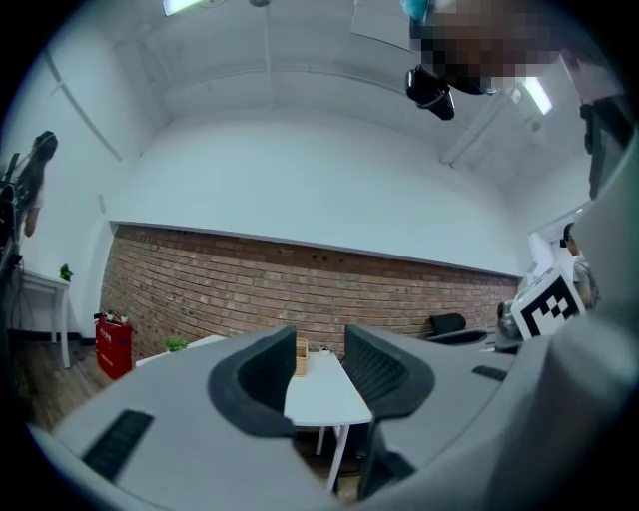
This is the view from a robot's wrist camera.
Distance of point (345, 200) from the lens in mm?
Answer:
I'd estimate 1006 millimeters.
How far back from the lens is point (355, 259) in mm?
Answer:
1046 millimeters from the camera.
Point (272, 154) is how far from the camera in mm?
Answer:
Point (272, 154) sits about 1056 millimeters away.
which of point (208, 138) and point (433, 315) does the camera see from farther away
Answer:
Point (208, 138) is the more distant one.
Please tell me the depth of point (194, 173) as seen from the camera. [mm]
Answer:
The depth is 950 millimeters.
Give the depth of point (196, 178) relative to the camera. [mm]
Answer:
938 millimeters from the camera.
